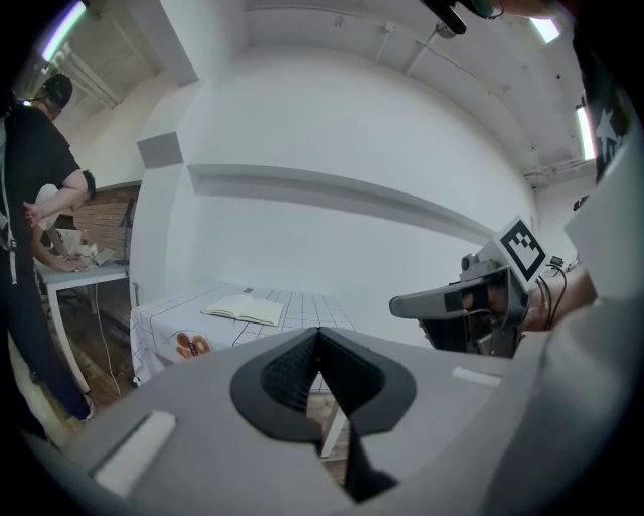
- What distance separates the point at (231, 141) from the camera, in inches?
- Approximately 28.4 inches.
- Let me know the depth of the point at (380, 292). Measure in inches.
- The point at (380, 292) sits about 41.3 inches away.
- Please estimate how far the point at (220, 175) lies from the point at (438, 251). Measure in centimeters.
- 178.9 centimeters
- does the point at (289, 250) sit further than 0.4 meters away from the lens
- yes
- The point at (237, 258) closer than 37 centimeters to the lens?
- no
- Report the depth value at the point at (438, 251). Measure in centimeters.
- It's 111.9 centimeters away.
